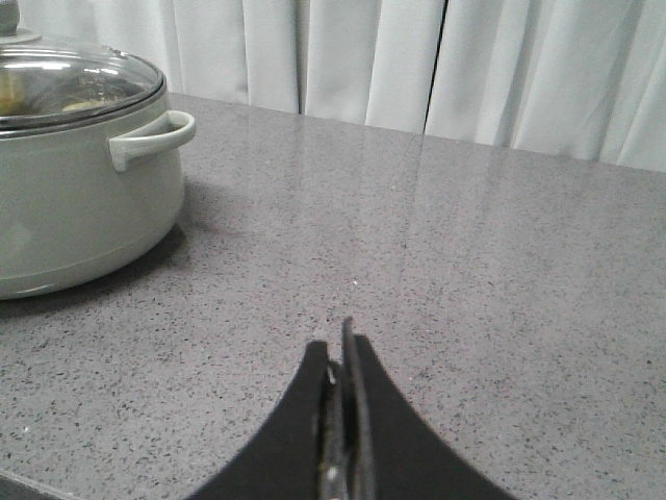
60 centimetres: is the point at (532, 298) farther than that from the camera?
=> No
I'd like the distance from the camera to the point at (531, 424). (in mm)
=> About 318 millimetres
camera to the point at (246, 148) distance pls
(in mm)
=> About 676 millimetres
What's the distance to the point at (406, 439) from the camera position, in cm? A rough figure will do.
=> About 7 centimetres
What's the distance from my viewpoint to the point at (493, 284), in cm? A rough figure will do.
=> About 44 centimetres
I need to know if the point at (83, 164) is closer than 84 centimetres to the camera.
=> Yes
